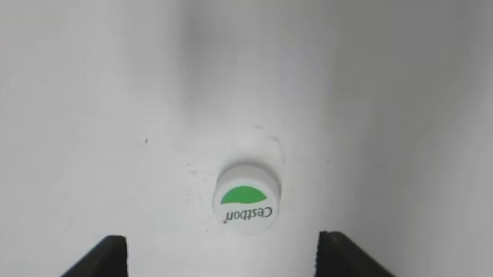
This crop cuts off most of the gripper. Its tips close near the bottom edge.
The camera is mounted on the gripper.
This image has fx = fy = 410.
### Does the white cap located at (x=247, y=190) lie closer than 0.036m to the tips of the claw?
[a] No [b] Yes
[a]

